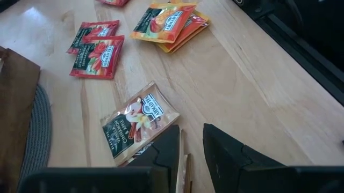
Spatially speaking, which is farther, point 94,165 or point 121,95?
point 121,95

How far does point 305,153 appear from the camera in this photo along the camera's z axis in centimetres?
12.7

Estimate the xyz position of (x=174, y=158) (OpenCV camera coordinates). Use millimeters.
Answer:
(1, 26, 74)

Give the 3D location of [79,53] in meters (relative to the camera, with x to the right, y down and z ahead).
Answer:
(-0.141, -0.067, 0.260)

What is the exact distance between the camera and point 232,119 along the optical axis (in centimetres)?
15.5

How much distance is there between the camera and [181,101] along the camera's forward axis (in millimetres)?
179

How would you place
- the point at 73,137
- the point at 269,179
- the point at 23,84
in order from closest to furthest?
the point at 269,179, the point at 73,137, the point at 23,84

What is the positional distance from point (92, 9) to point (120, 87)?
20.6cm

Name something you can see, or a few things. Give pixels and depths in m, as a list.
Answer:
- green sachet [136, 126]: 0.174 m

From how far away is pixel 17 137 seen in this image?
0.217 m

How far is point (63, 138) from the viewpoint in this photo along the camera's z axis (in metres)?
0.208

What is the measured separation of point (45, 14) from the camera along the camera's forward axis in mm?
378

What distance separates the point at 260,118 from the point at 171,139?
100 mm

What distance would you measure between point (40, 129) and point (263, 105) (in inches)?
10.48

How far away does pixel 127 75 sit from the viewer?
0.220m

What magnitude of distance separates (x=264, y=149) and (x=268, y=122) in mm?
24

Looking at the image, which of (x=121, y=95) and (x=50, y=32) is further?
(x=50, y=32)

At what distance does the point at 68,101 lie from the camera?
23.3 cm
